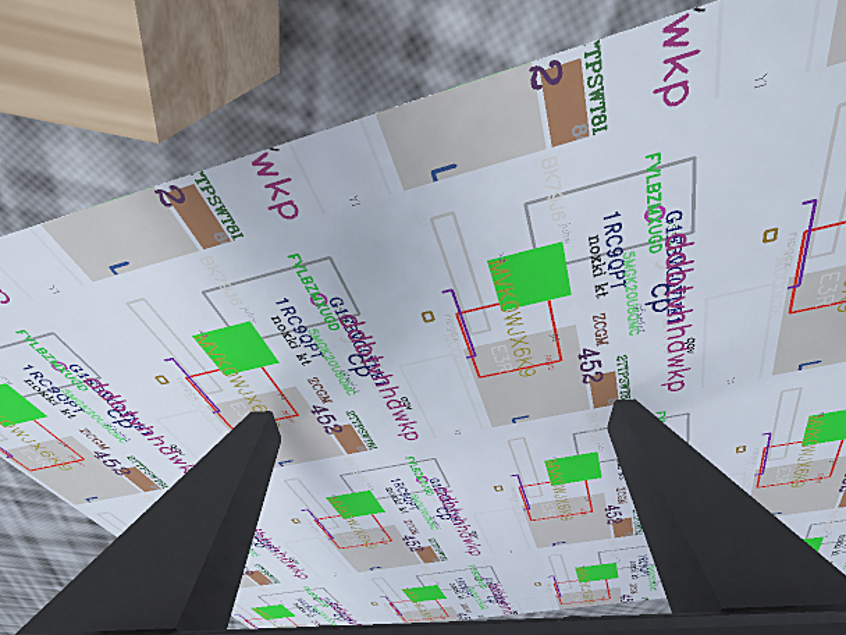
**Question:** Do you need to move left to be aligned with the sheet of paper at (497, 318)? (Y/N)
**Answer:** N

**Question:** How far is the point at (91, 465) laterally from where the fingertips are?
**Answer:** 10.5 centimeters left

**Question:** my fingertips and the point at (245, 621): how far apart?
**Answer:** Approximately 17.0 centimeters

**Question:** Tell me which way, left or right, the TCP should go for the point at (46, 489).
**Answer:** Left

